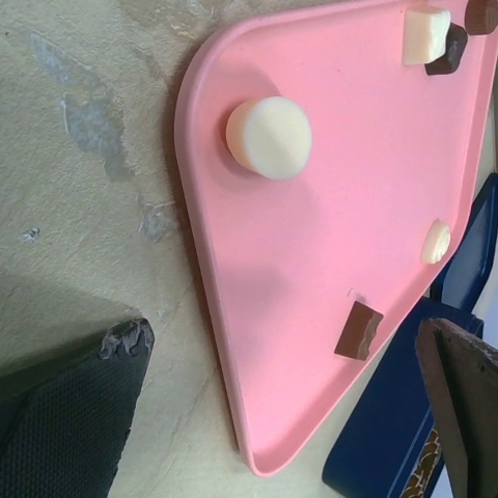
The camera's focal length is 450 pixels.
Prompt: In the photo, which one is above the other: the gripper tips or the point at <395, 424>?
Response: The gripper tips.

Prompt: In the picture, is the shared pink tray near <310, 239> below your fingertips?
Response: No.

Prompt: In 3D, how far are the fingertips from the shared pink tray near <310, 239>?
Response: Approximately 0.076 meters.

